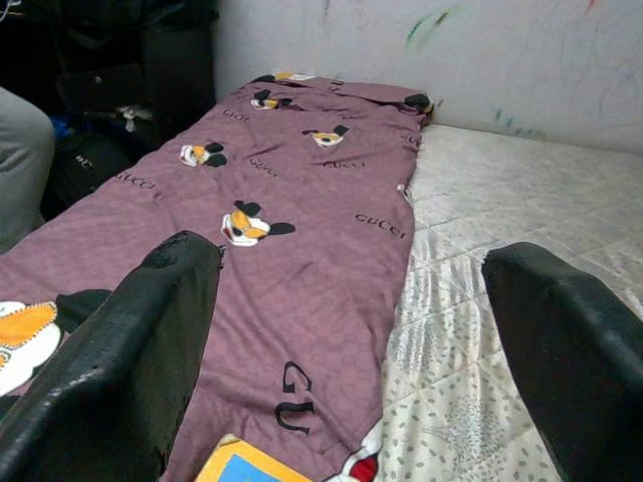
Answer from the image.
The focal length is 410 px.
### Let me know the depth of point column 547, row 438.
around 3.1in

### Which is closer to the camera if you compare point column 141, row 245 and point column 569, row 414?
point column 569, row 414

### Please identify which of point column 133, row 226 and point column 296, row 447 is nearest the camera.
point column 296, row 447

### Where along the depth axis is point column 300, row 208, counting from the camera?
around 30.9in

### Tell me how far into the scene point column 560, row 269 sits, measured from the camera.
around 3.1in

